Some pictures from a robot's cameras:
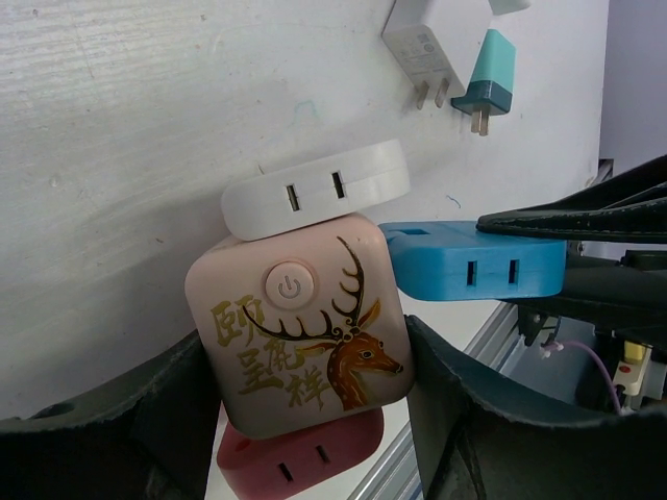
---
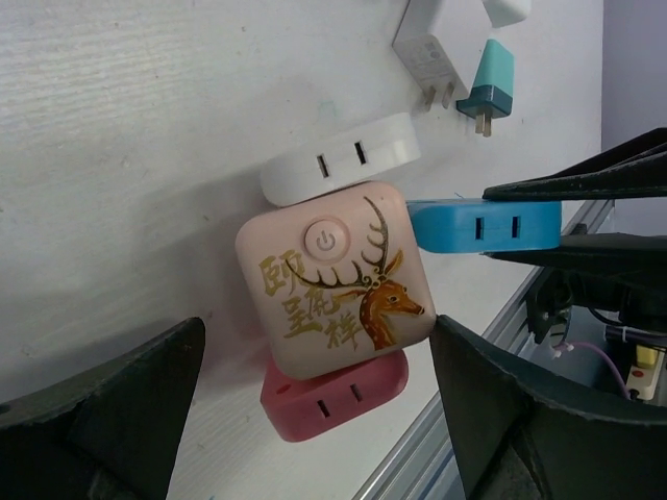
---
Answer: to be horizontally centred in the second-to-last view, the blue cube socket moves left.
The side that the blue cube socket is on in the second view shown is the right.
